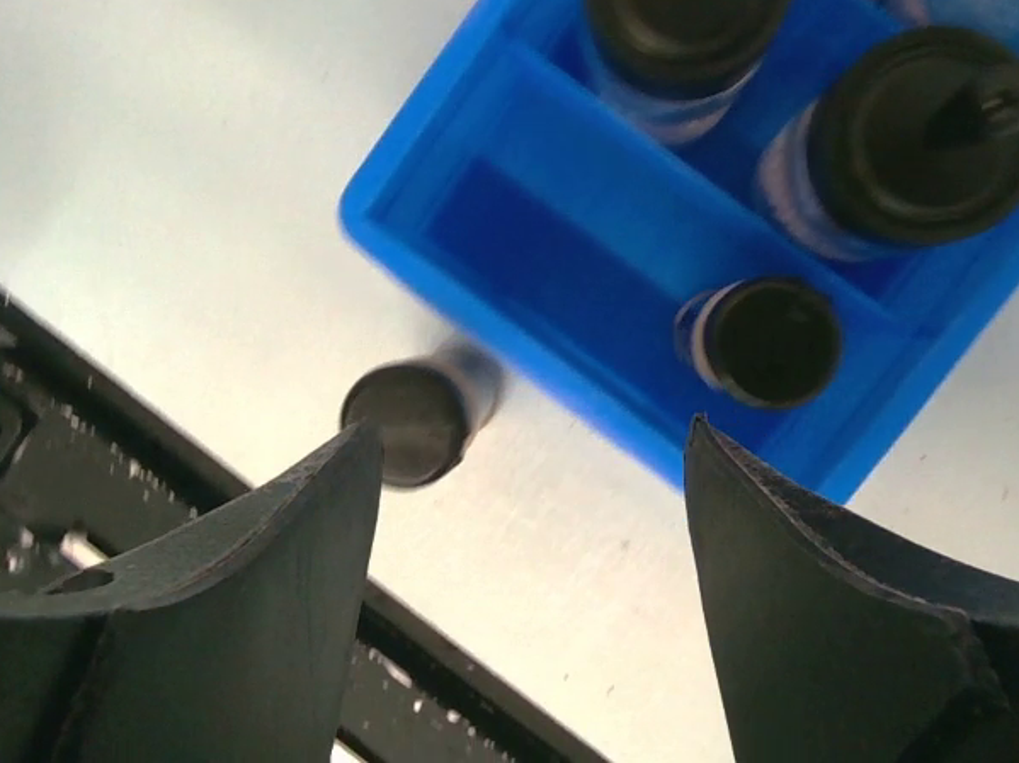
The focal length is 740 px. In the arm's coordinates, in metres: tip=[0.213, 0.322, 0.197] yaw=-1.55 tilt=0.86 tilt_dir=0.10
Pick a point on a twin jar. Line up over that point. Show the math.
Twin jar: pixel (407, 420)
Spot straight below the gripper: (559, 393)
Error right in the image ≈ -0.046 m
Error up in the image ≈ -0.007 m
Image right, in the arm's axes = (cos(yaw), sin(yaw)) = (cos(-1.55), sin(-1.55)) = (0.021, -1.000)
Image up, in the arm's axes = (-sin(yaw), cos(yaw)) = (1.000, 0.021)
Move = error right · image right + error up · image up = -0.046 · (0.021, -1.000) + (-0.007) · (1.000, 0.021) = (-0.008, 0.046) m
Goal = tip + move = (0.213, 0.322) + (-0.008, 0.046) = (0.205, 0.368) m
Length of the move = √((-0.008)² + 0.046²) = 0.047 m
Lined up already (within 0.02 m)? 0.047 ≥ 0.02, so no
